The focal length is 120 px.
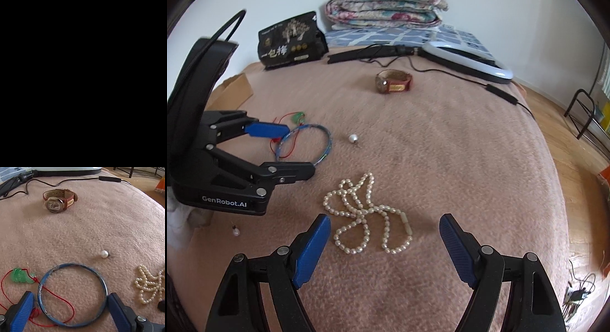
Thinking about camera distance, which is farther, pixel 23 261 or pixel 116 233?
pixel 116 233

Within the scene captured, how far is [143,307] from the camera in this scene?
0.111 metres

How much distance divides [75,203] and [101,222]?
2.55 inches

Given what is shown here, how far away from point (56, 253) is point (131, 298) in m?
0.101

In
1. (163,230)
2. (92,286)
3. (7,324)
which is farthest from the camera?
(163,230)

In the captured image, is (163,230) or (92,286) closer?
(92,286)

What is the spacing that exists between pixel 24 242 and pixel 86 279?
3.75 inches

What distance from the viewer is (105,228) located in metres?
0.176

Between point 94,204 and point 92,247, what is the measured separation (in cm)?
10.5

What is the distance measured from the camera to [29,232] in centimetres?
16.1

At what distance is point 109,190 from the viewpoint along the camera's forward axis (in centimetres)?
26.5

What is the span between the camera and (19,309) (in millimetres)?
73

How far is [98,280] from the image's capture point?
12.6 cm

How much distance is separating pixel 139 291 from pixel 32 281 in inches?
4.68

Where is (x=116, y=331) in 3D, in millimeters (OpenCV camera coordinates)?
(35, 77, 95)

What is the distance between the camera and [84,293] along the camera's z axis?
116 mm

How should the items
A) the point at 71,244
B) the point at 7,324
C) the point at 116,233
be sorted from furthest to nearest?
the point at 116,233, the point at 71,244, the point at 7,324

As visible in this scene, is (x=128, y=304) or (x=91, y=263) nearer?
(x=128, y=304)

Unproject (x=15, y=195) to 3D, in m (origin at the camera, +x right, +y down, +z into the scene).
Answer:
(-0.149, -0.131, 0.234)

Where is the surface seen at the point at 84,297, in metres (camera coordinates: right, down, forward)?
(0.003, 0.047, 0.114)

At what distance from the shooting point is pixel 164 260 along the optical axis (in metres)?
0.153

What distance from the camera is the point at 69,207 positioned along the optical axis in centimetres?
20.3

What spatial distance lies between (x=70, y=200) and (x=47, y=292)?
6.08 inches
